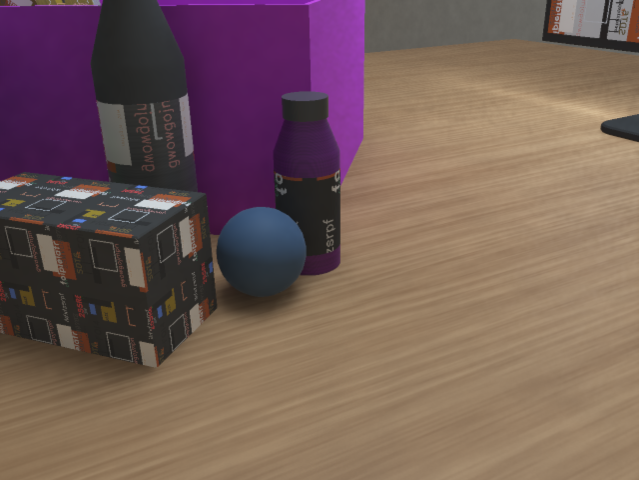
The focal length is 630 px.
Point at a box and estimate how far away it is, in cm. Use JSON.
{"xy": [104, 265], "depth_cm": 31.8}
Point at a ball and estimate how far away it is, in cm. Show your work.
Position in the image: (261, 251)
Edges: (217, 252), (306, 252)
Apparent size = 306 − 217 = 89 px
Physical size ≈ 5.4 cm
Depth = focal length × physical size / apparent size = 630 × 5.4 / 89 = 38.2 cm
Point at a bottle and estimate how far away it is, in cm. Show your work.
Position in the image: (310, 178)
Edges: (306, 91), (306, 275)
Apparent size = 275 − 91 = 184 px
Physical size ≈ 12.2 cm
Depth = focal length × physical size / apparent size = 630 × 12.2 / 184 = 41.8 cm
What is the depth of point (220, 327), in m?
0.37
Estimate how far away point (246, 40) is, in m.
0.43
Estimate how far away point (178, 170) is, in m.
0.43
